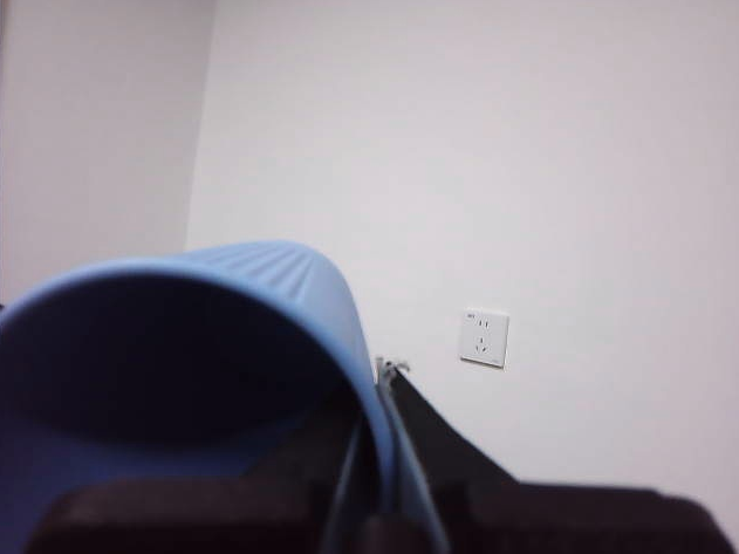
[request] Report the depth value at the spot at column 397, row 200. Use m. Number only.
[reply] 1.041
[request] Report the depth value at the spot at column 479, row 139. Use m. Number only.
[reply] 0.958
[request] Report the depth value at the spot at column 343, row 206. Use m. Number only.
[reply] 1.104
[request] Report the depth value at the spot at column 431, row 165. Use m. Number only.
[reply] 1.006
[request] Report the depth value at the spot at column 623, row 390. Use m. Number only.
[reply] 0.795
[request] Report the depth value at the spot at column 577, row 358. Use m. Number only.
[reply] 0.842
